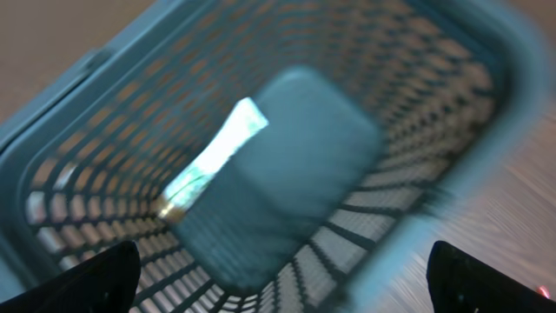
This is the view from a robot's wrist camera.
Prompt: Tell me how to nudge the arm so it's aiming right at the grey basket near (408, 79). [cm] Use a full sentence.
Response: The planar move that aligns the end effector with the grey basket is 15.9 cm to the right and 0.6 cm up.

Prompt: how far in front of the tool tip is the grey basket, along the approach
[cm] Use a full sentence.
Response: In the gripper's forward direction, the gap from the tips to the grey basket measures 28.2 cm.

